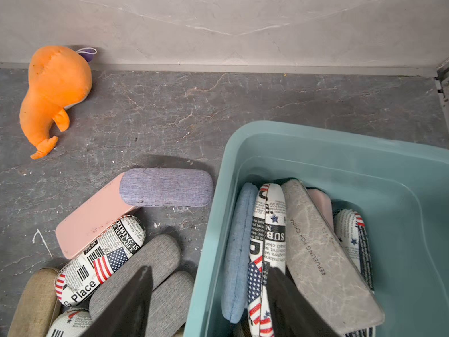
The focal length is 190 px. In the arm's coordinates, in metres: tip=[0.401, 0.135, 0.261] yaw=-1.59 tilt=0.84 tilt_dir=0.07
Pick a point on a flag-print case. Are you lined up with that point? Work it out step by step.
Flag-print case: at (269, 220)
Spot straight below the gripper: (221, 262)
Offset right in the image ≈ 0.050 m
Offset up in the image ≈ 0.037 m
Image right, in the arm's axes = (cos(yaw), sin(yaw)) = (cos(-1.59), sin(-1.59)) = (-0.019, -1.000)
Image up, in the arm's axes = (-sin(yaw), cos(yaw)) = (1.000, -0.019)
Move = offset right · image right + offset up · image up = 0.050 · (-0.019, -1.000) + 0.037 · (1.000, -0.019) = (0.036, -0.051) m
New position = tip + move = (0.401, 0.135) + (0.036, -0.051) = (0.437, 0.084) m
Length of the move = √(0.036² + (-0.051)²) = 0.062 m
Lined up (within 0.02 m)? 0.062 ≥ 0.02, so no
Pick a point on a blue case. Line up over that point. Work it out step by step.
Blue case: at (240, 255)
Spot straight below the gripper: (221, 262)
Offset right in the image ≈ 0.019 m
Offset up in the image ≈ 0.003 m
Image right, in the arm's axes = (cos(yaw), sin(yaw)) = (cos(-1.59), sin(-1.59)) = (-0.019, -1.000)
Image up, in the arm's axes = (-sin(yaw), cos(yaw)) = (1.000, -0.019)
Move = offset right · image right + offset up · image up = 0.019 · (-0.019, -1.000) + 0.003 · (1.000, -0.019) = (0.003, -0.019) m
New position = tip + move = (0.401, 0.135) + (0.003, -0.019) = (0.404, 0.116) m
Length of the move = √(0.003² + (-0.019)²) = 0.019 m
Already lined up (within 0.02 m)? 0.019 < 0.02, so yes
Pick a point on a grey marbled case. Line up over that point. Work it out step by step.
Grey marbled case: at (325, 255)
Spot straight below the gripper: (221, 262)
Offset right in the image ≈ 0.117 m
Offset up in the image ≈ 0.005 m
Image right, in the arm's axes = (cos(yaw), sin(yaw)) = (cos(-1.59), sin(-1.59)) = (-0.019, -1.000)
Image up, in the arm's axes = (-sin(yaw), cos(yaw)) = (1.000, -0.019)
Move = offset right · image right + offset up · image up = 0.117 · (-0.019, -1.000) + 0.005 · (1.000, -0.019) = (0.003, -0.117) m
New position = tip + move = (0.401, 0.135) + (0.003, -0.117) = (0.404, 0.018) m
Length of the move = √(0.003² + (-0.117)²) = 0.117 m
Already lined up (within 0.02 m)? 0.117 ≥ 0.02, so no
